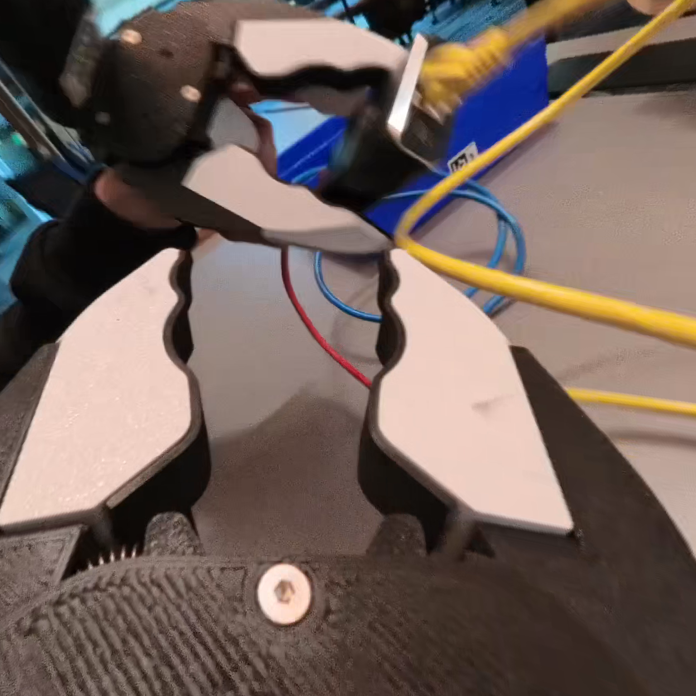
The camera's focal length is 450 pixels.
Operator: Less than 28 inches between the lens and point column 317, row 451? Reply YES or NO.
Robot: YES
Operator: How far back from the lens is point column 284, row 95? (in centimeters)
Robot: 19.0
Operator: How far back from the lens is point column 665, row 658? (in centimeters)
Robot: 6.0
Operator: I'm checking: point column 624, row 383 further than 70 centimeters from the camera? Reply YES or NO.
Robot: NO
